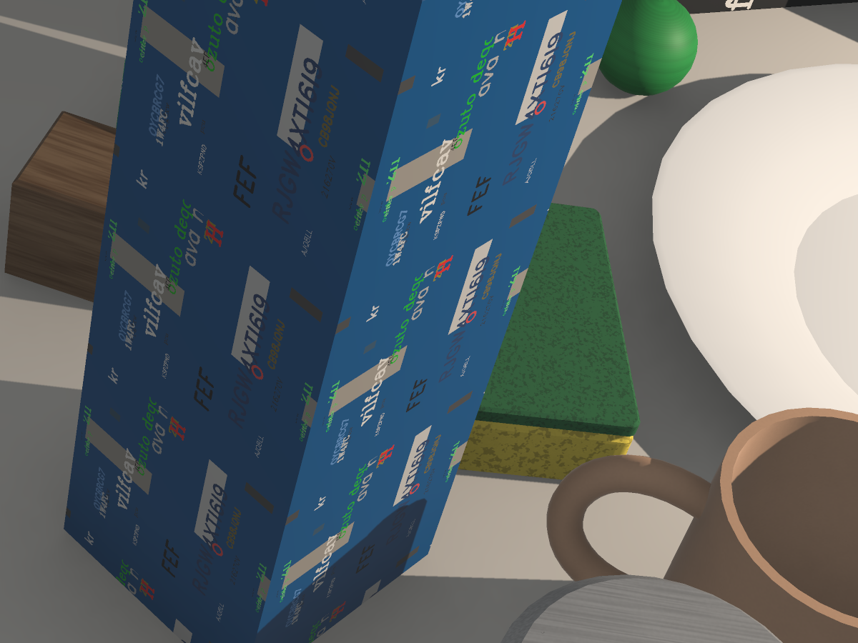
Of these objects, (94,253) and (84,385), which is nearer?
(84,385)

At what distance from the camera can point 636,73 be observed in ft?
2.258

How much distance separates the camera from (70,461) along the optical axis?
1.705 ft

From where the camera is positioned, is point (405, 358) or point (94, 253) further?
point (94, 253)

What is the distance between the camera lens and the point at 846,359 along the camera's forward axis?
2.034 ft

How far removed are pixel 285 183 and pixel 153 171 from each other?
43 millimetres

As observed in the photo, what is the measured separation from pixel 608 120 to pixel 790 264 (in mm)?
94

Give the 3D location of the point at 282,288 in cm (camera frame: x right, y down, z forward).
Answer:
(-3.1, -0.7, 39.0)

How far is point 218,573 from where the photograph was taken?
1.499 feet

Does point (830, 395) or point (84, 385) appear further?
point (830, 395)

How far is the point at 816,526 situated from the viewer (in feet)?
1.693

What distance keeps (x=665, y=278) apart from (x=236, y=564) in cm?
21.3

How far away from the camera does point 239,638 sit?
464 mm

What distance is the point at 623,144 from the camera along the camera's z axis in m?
0.686

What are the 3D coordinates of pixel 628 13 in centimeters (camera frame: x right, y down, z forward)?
(7.4, -11.5, 68.6)

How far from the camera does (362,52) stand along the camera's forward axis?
34.3cm

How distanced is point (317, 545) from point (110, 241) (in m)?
0.091
